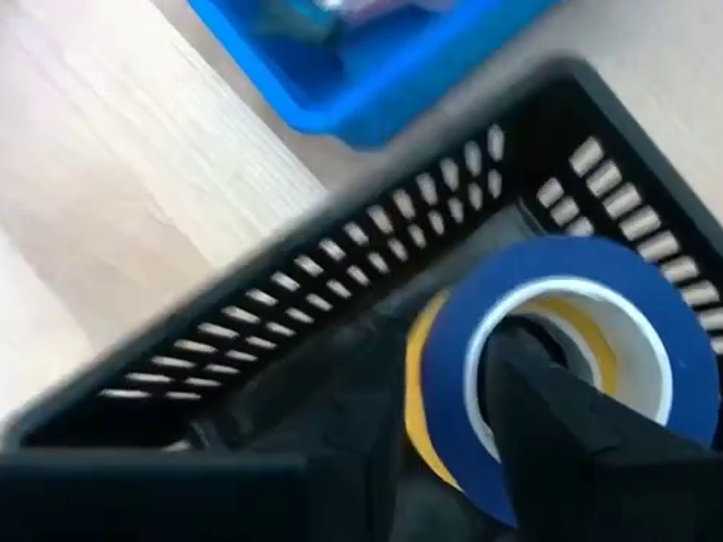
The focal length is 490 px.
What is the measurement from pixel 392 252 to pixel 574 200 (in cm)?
5.3

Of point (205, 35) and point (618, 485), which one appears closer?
point (618, 485)

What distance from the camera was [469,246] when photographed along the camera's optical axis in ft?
0.51

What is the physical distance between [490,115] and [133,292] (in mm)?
130

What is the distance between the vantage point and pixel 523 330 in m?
0.13

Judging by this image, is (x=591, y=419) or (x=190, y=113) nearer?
(x=591, y=419)

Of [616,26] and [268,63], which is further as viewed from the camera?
[616,26]

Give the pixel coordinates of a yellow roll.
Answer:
(414, 393)

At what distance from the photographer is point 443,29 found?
106 mm

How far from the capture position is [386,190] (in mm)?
109

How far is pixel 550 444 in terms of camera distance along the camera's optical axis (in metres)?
0.07

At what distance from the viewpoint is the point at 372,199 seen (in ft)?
0.36

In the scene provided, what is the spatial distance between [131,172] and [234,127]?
3.9 centimetres

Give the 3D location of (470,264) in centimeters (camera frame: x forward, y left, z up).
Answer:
(15.3, -3.5, 0.2)

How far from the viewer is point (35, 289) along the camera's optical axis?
17.6 cm

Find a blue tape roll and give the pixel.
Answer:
(586,286)

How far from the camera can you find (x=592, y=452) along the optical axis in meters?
0.06

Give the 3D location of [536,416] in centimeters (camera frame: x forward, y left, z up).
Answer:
(7.4, -2.7, -2.3)
